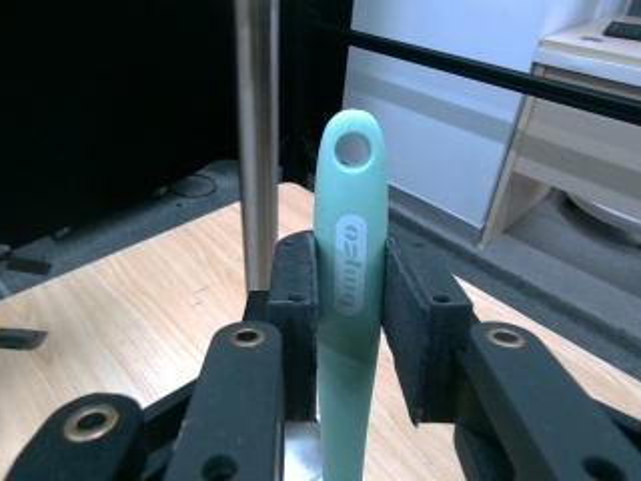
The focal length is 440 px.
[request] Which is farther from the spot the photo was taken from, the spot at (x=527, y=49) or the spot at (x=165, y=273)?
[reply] the spot at (x=527, y=49)
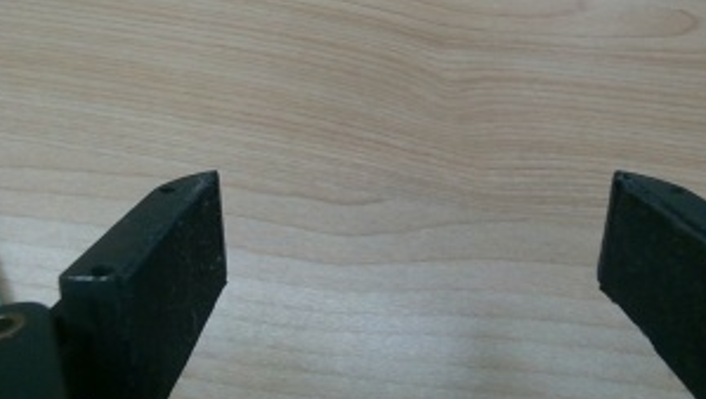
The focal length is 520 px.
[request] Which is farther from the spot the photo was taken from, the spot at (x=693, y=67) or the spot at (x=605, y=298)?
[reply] the spot at (x=693, y=67)
